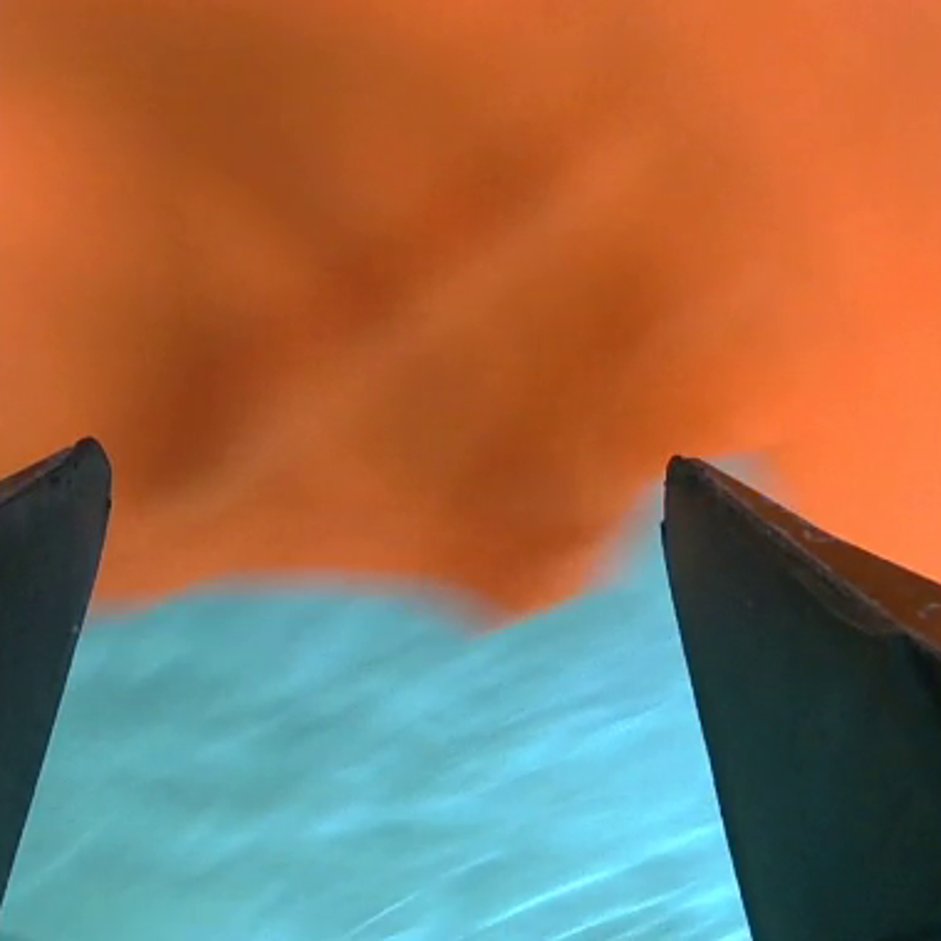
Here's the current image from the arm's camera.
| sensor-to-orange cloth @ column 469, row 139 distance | 174 mm. |
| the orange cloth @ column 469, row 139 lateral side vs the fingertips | Right. |
